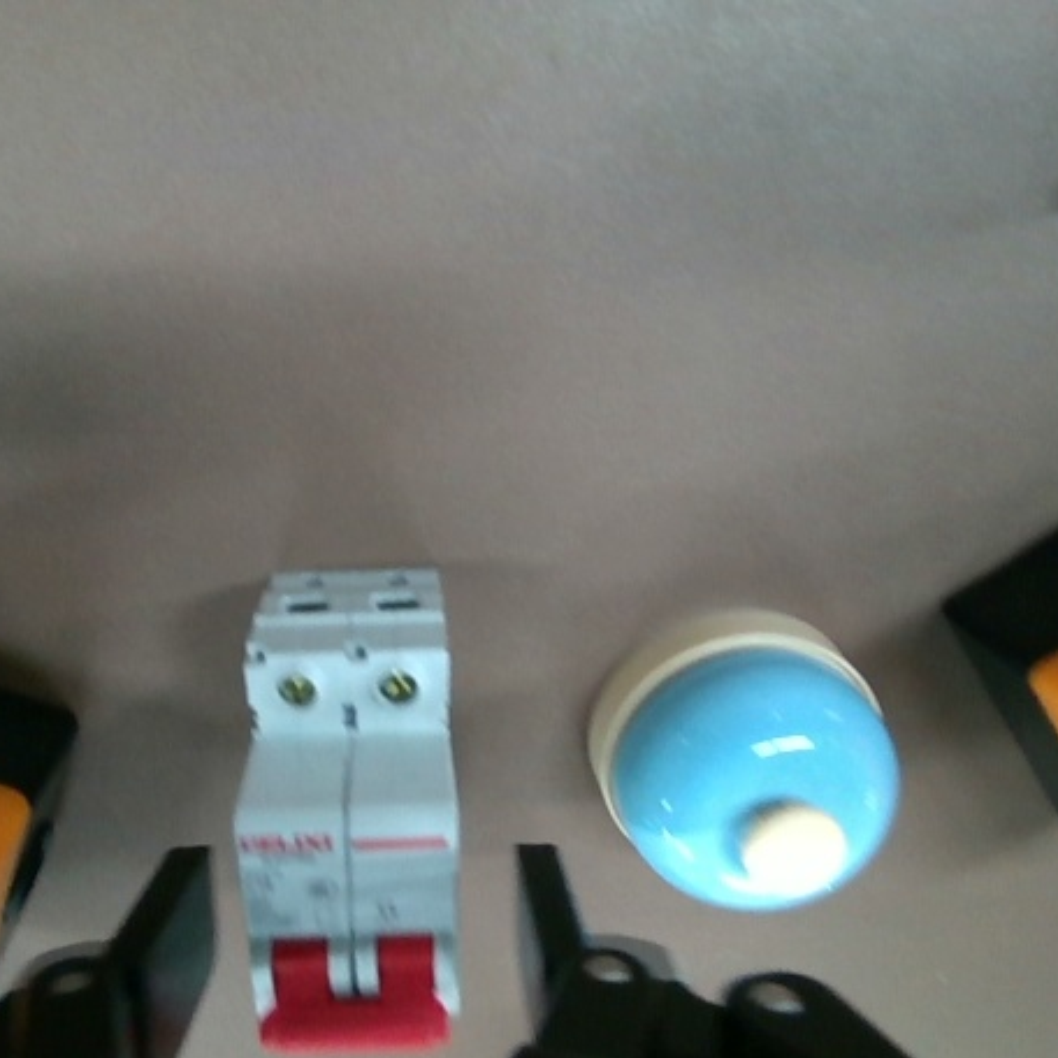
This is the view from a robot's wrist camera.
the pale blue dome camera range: 172 mm
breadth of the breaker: 36 mm
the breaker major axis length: 89 mm
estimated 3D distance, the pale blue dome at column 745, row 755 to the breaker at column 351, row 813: 78 mm
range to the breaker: 147 mm
